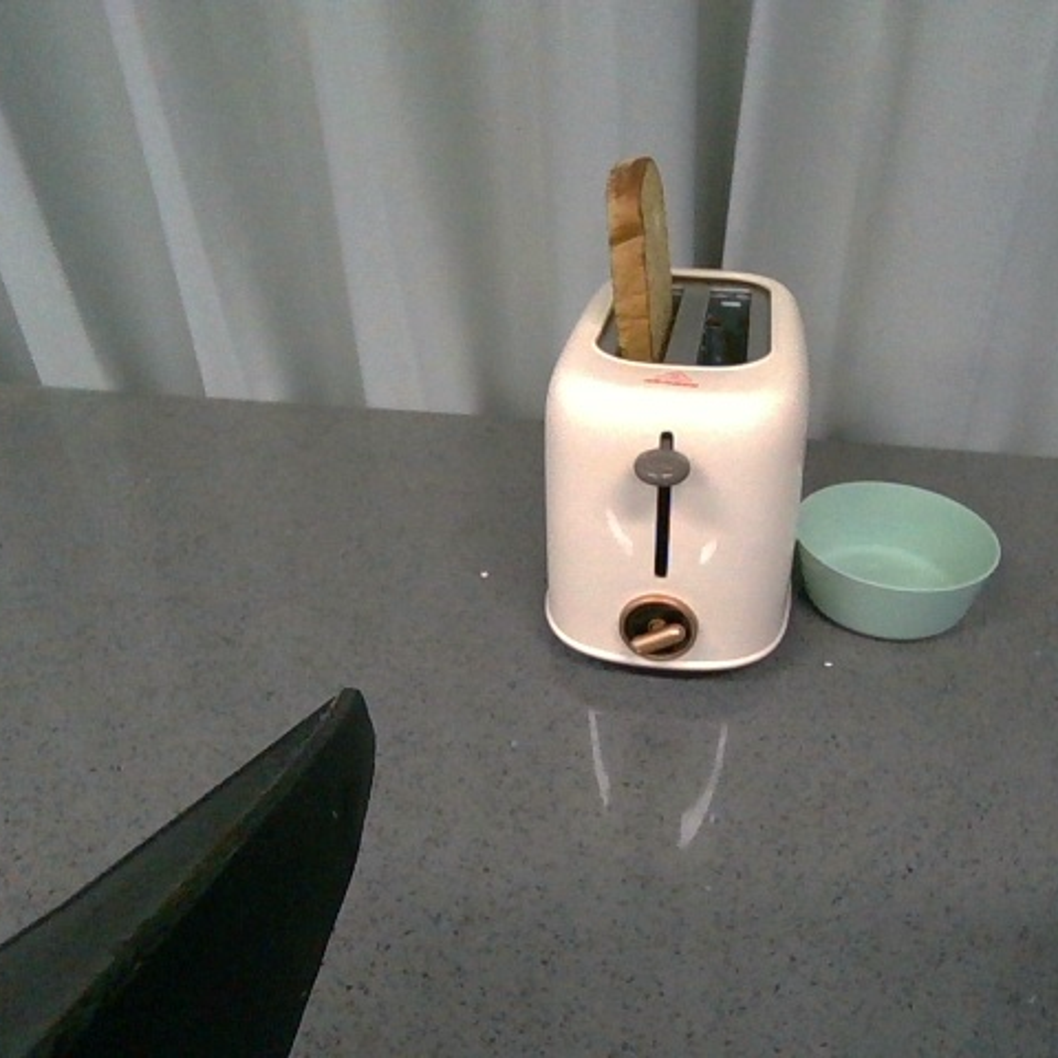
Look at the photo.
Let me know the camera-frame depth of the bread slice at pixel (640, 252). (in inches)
16 inches
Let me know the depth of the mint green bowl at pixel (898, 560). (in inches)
22 inches
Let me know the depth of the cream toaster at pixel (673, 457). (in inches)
15 inches
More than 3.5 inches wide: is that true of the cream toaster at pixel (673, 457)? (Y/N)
Y
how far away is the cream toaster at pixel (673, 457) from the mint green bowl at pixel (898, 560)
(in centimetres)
25 centimetres
